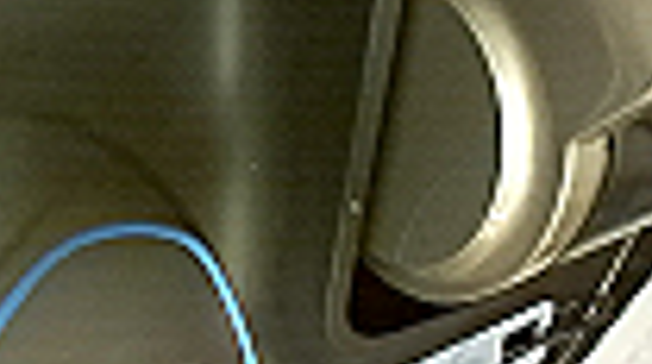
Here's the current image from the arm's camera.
The estimated distance from the surface at (379, 304) to the surface at (103, 3) is 17.3 centimeters.
From the lens, the surface at (15, 103) is about 14.8 centimeters away.
The surface at (360, 342) appears at a camera distance of 23.5 centimeters.
Between the surface at (103, 3) and the surface at (291, 310), the more distant from the lens is the surface at (291, 310).
The surface at (122, 291) lies at roughly 18.6 centimeters from the camera.
